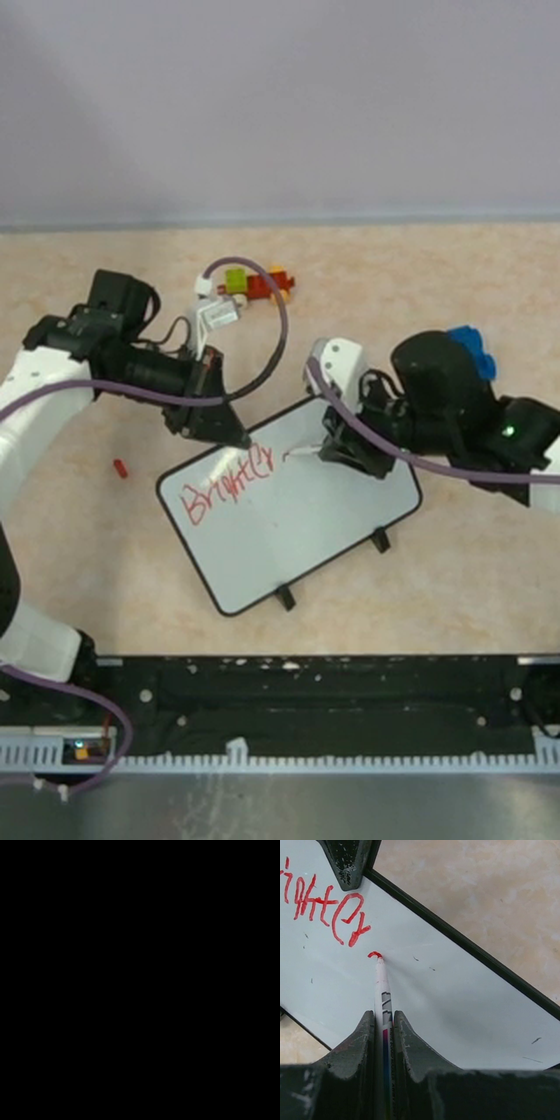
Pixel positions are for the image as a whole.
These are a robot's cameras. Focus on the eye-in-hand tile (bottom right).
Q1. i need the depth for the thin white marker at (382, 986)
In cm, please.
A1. 15.1 cm from the camera.

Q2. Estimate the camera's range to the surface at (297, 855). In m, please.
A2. Around 0.167 m.

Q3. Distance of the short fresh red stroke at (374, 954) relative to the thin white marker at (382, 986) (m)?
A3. Roughly 0.042 m in a straight line.

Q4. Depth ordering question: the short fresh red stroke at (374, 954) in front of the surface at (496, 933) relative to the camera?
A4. Yep

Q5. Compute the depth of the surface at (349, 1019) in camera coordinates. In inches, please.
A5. Maybe 9.4 in.

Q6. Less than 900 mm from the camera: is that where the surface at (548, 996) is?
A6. Yep

